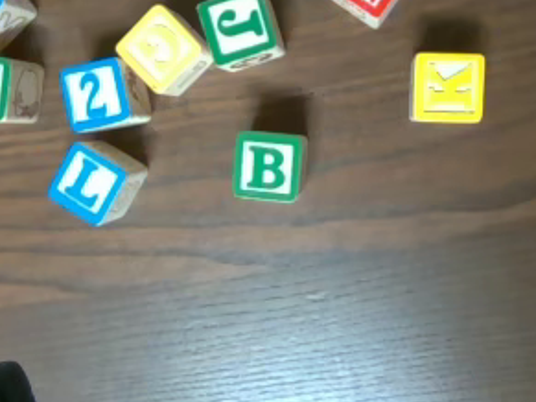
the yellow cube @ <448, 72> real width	3.1 cm
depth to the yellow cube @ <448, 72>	26.5 cm
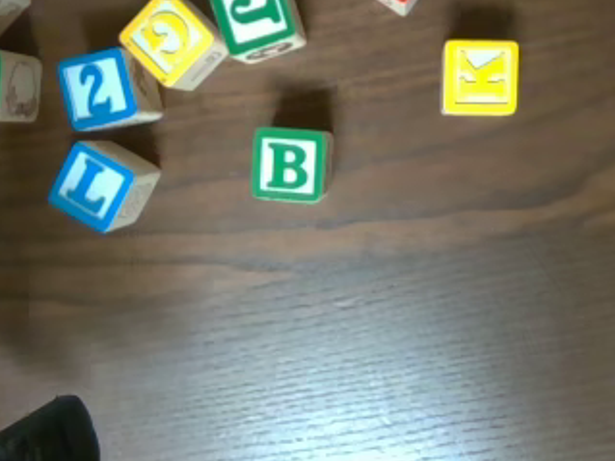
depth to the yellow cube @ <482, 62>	26.0 cm
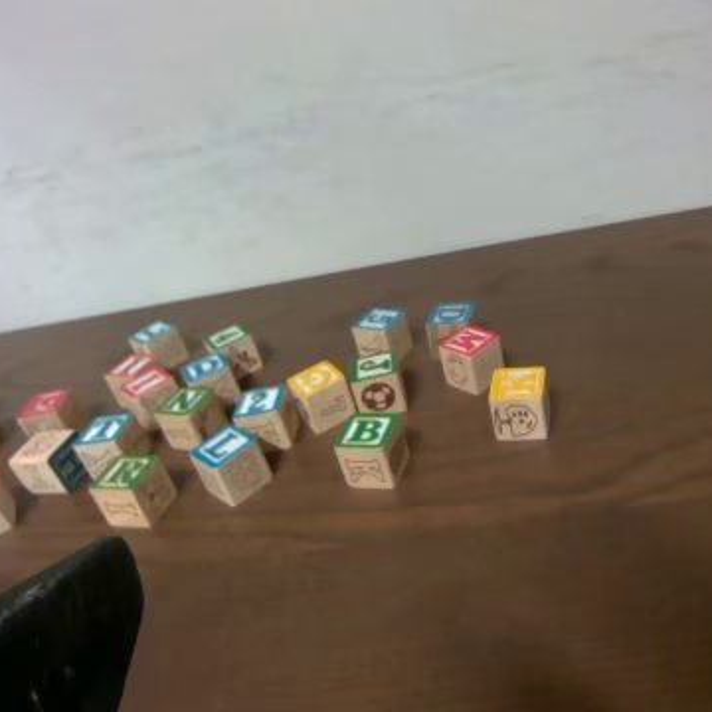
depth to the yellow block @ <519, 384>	36.6 cm
